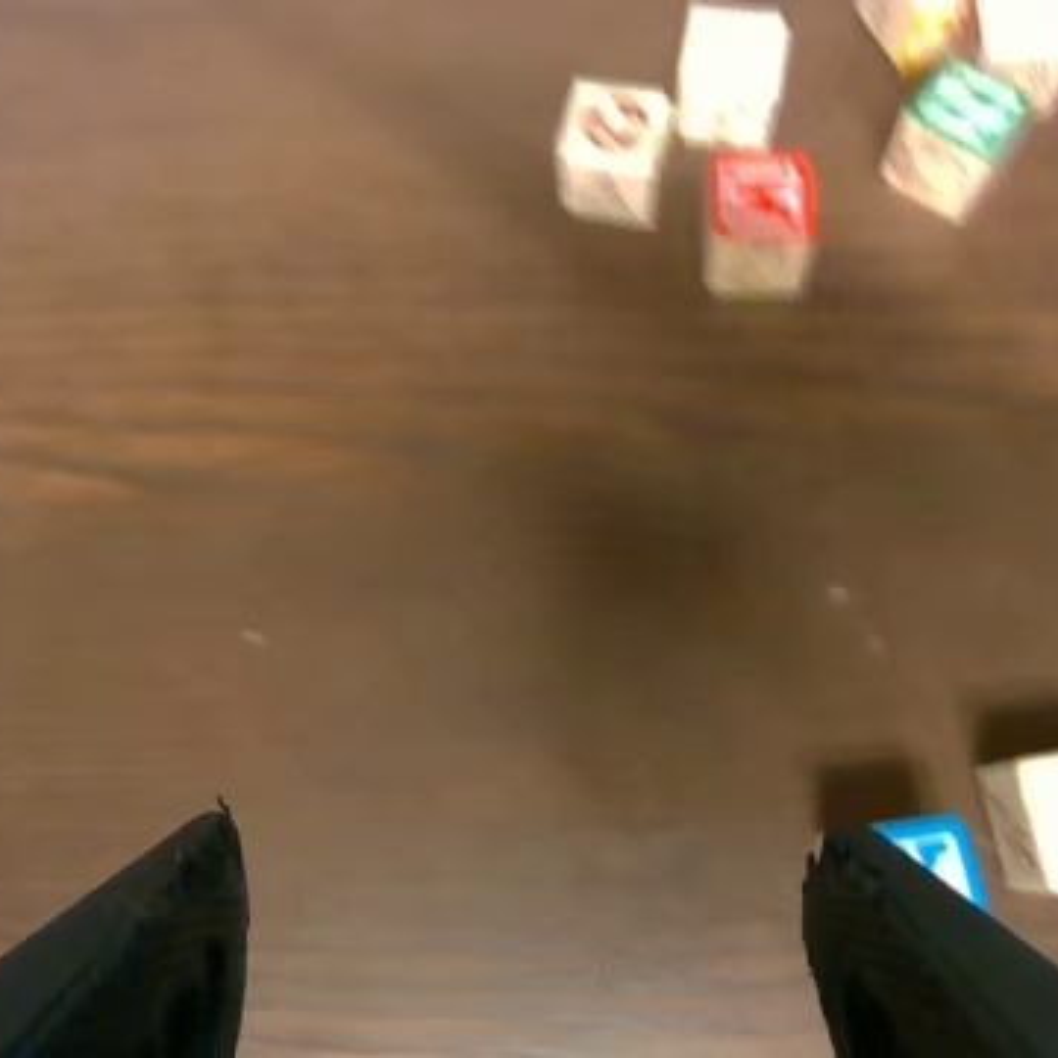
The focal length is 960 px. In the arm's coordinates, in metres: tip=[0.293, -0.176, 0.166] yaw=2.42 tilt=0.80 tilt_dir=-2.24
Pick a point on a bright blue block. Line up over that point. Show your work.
Bright blue block: at (936, 827)
Where the gripper would land: (559, 870)
Gap right in the image ≈ 0.091 m
Gap up in the image ≈ 0.011 m
Image right, in the arm's axes = (cos(yaw), sin(yaw)) = (cos(2.42), sin(2.42)) = (-0.751, 0.661)
Image up, in the arm's axes = (-sin(yaw), cos(yaw)) = (-0.661, -0.751)
Move = gap right × image right + gap up × image up = 0.091 × (-0.751, 0.661) + 0.011 × (-0.661, -0.751) = (-0.076, 0.052) m
Target = tip + move = (0.293, -0.176) + (-0.076, 0.052) = (0.217, -0.124) m
Length of the move = √((-0.076)² + 0.052²) = 0.092 m
Lined up before the move (within 0.02 m)? 0.092 ≥ 0.02, so no
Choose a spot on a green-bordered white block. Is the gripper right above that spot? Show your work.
Green-bordered white block: at (962, 127)
Where the gripper would land: (559, 870)
Gap right in the image ≈ 0.124 m
Gap up in the image ≈ 0.215 m
Image right, in the arm's axes = (cos(yaw), sin(yaw)) = (cos(2.42), sin(2.42)) = (-0.751, 0.661)
Image up, in the arm's axes = (-sin(yaw), cos(yaw)) = (-0.661, -0.751)
Move = gap right × image right + gap up × image up = 0.124 × (-0.751, 0.661) + 0.215 × (-0.661, -0.751) = (-0.235, -0.080) m
Target = tip + move = (0.293, -0.176) + (-0.235, -0.080) = (0.058, -0.256) m
Length of the move = √((-0.235)² + (-0.080)²) = 0.248 m
Lined up (within 0.02 m)? 0.248 ≥ 0.02, so no
